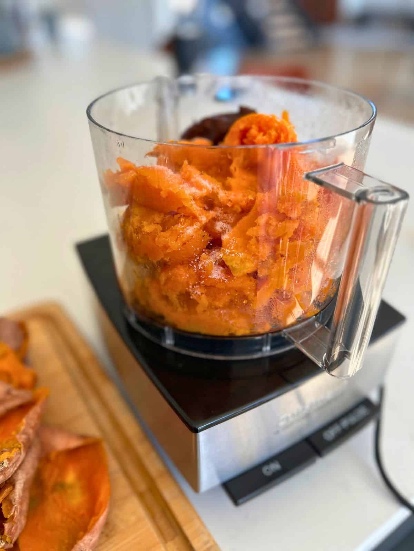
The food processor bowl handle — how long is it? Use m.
0.120 m
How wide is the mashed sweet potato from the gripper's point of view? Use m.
0.143 m
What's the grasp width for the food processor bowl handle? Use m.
0.026 m
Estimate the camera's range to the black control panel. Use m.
0.463 m
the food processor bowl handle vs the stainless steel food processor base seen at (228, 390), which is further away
the stainless steel food processor base
